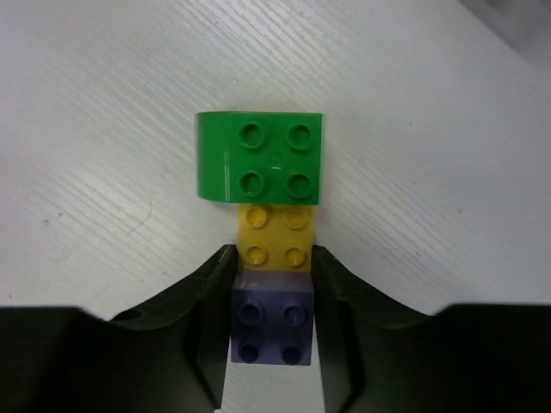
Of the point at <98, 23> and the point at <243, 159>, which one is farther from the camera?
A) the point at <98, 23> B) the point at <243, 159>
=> A)
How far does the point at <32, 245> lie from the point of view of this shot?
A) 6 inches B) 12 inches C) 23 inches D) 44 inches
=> A)
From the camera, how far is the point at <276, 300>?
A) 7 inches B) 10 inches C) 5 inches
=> C)
